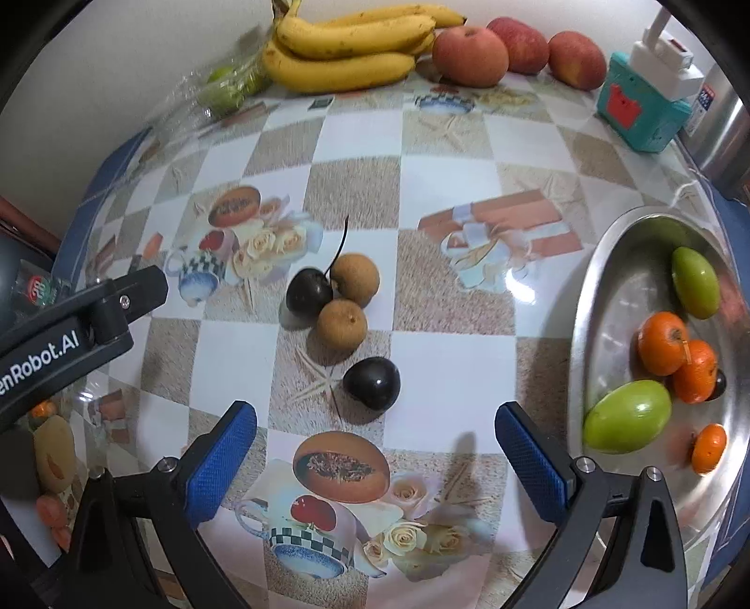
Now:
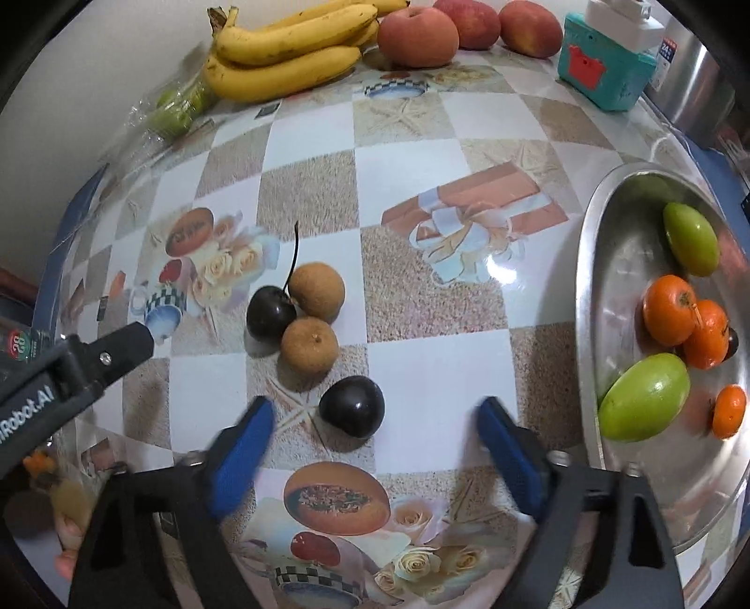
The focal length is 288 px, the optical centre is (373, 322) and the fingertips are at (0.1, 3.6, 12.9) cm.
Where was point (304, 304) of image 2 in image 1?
[343, 288]
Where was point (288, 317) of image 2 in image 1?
[326, 297]
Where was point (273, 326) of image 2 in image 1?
[312, 304]
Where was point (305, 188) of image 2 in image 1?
[352, 184]
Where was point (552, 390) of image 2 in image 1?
[546, 396]
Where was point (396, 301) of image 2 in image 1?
[422, 298]
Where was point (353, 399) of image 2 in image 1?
[375, 376]
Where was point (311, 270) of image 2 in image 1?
[354, 259]
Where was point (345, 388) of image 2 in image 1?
[368, 366]
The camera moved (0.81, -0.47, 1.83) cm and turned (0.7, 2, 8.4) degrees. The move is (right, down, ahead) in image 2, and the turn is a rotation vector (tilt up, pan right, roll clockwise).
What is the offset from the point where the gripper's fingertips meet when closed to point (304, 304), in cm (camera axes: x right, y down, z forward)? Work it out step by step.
Same point in image 1: (343, 288)
Lens distortion: small
Corrected for the turn = (343, 288) rotated by (-0.7, -2, -8.4) degrees = (328, 297)
Shift in x = 328 - 304 = 24 px
Pixels from centre = 328 - 373 = -45 px
Depth = (focal length × move right - pixels from centre × move ahead) / shift = (288 × 0.81 - (-45) × 1.83) / 24 = (233.28 - (-82.35)) / 24 = 315.63 / 24 = 13.2 cm
Right of the camera = (x - centre x) × depth / focal length = (304 - 373) × 13.2 / 288 = -3.2 cm
Down from the camera = (y - centre y) × depth / focal length = (304 - 322) × 13.2 / 288 = -0.8 cm
From the fingertips = (right, down, depth) - fingertips = (-3.2, -0.8, 13.2) - (0.1, 3.6, 12.9) = (-3.3, -4.4, 0.3) cm
Between the fingers? no
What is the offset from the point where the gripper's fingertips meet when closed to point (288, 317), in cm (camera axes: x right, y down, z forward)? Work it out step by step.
Same point in image 1: (326, 297)
Lens distortion: too large to triangulate
Depth ≈ 12.6 cm
Right of the camera = (x - centre x) × depth / focal length = (288 - 373) × 12.6 / 288 = -3.7 cm
Down from the camera = (y - centre y) × depth / focal length = (317 - 322) × 12.6 / 288 = -0.2 cm
From the fingertips = (right, down, depth) - fingertips = (-3.7, -0.2, 12.6) - (0.1, 3.6, 12.9) = (-3.8, -3.8, -0.3) cm
Between the fingers? no
